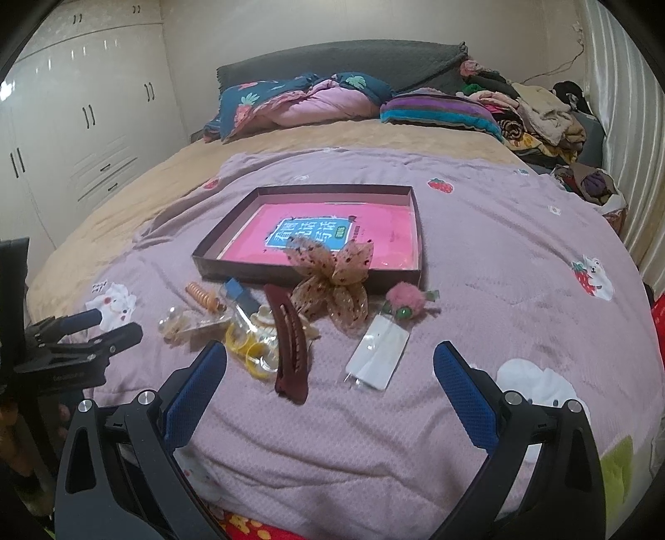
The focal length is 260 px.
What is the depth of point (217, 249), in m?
0.382
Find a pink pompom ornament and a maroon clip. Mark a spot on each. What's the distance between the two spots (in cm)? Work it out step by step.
Pink pompom ornament: at (405, 300), depth ≈ 24.7 cm
Maroon clip: at (291, 372), depth ≈ 20.9 cm
Offset across the image ≈ 12.3 cm
Depth offset = 24.7 - 20.9 = 3.8 cm
Straight-line distance = sqrt(offset across the image^2 + depth offset^2) = sqrt(12.3^2 + 3.8^2) = 12.9 cm
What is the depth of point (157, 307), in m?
0.309
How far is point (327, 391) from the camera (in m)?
0.210
